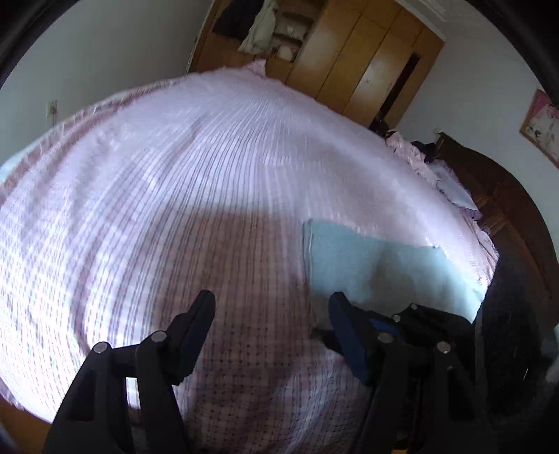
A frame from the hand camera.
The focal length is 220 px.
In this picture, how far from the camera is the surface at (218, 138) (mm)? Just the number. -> 322
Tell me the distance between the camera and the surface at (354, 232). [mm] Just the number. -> 298
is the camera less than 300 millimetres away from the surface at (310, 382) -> Yes
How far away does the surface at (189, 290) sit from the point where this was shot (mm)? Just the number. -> 155
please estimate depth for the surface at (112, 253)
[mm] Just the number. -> 142
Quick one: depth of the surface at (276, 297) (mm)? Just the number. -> 182
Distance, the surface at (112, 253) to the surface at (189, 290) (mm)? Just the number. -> 76
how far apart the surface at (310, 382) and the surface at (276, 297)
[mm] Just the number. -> 82
